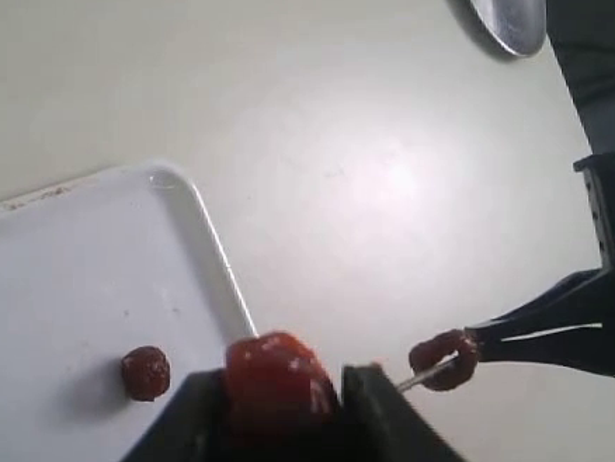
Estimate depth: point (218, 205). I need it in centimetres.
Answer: 43.3 cm
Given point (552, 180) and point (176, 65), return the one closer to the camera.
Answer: point (176, 65)
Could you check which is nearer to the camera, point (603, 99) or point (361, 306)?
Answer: point (361, 306)
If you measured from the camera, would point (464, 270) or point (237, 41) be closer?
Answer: point (237, 41)
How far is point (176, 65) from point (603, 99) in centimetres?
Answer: 219.7 cm
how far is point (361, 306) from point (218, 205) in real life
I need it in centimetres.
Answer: 14.3 cm
